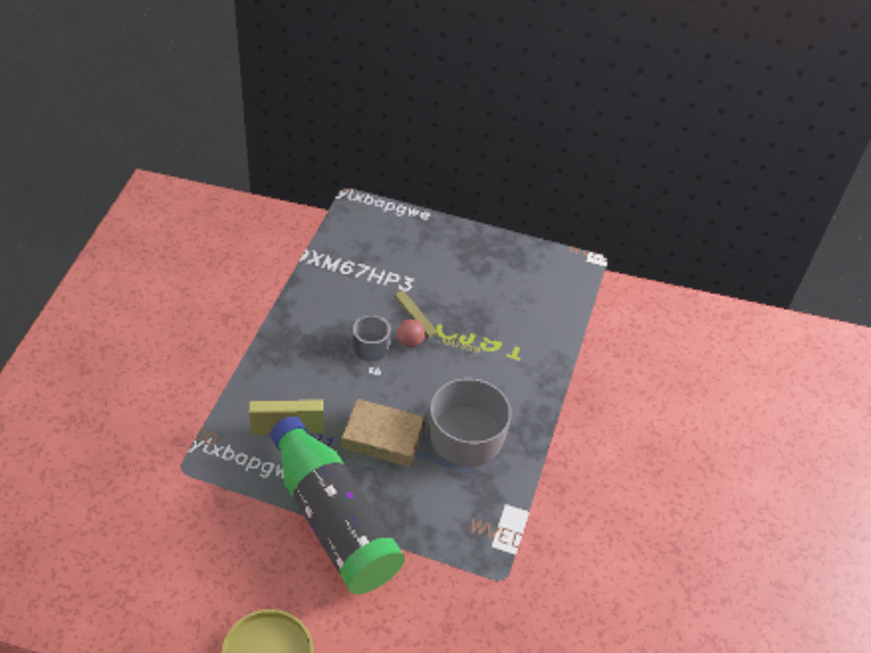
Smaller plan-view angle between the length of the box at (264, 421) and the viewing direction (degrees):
81°
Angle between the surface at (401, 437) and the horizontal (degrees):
0°
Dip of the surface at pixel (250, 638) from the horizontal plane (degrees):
1°
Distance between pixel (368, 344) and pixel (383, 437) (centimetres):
10.1 centimetres
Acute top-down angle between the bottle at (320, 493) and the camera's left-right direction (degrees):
58°
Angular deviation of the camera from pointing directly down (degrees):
41°
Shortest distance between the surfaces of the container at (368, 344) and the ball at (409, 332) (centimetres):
0.8 centimetres
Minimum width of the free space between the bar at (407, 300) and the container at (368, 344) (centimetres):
3.8 centimetres
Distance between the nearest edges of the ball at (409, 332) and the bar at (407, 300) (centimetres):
0.7 centimetres
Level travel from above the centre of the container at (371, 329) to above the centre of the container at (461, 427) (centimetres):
13.4 centimetres
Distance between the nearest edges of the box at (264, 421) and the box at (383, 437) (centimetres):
2.0 centimetres
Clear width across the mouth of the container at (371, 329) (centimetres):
3.1 centimetres
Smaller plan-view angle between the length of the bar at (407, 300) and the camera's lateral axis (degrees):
57°
